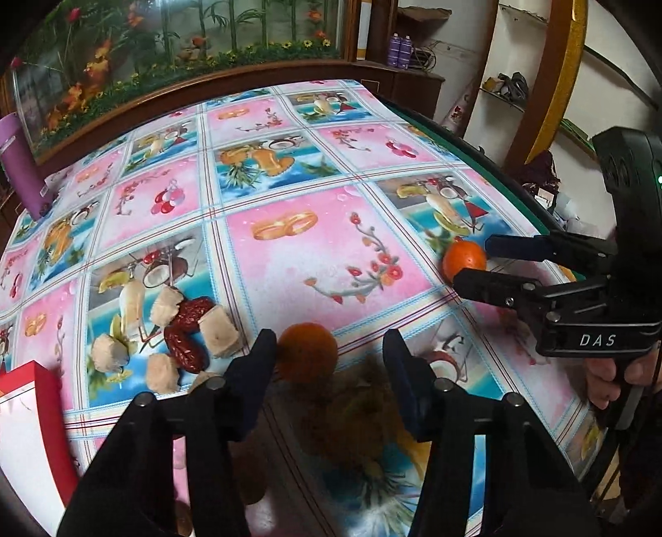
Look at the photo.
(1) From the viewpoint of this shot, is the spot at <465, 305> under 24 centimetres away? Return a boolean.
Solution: true
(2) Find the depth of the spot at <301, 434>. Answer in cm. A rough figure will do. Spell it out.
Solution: eleven centimetres
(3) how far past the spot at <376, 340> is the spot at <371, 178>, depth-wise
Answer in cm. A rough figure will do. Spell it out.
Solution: ten centimetres
